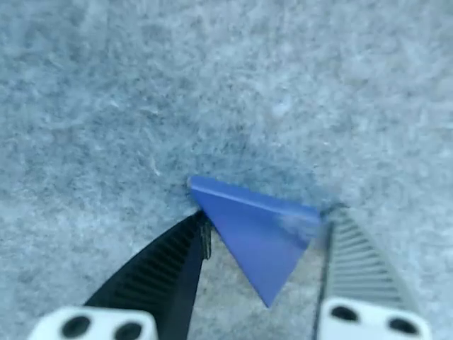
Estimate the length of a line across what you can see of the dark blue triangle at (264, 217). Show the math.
Physical span: about 2.8 cm
Edge pixels: (225, 244), (290, 201)
Span in the image = sqrt((290 - 225)^2 + (244 - 201)^2) = 78 px
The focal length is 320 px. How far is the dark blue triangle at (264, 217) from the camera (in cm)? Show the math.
Distance = focal length * physical span / span in the image = 320 * 2.8 / 78 = 11.5 cm
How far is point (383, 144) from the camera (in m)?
0.107
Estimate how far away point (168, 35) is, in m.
0.091
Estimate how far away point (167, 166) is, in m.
0.109
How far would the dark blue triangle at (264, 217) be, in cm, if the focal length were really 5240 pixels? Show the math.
Distance = focal length * physical span / span in the image = 5240 * 2.8 / 78 = 188.1 cm
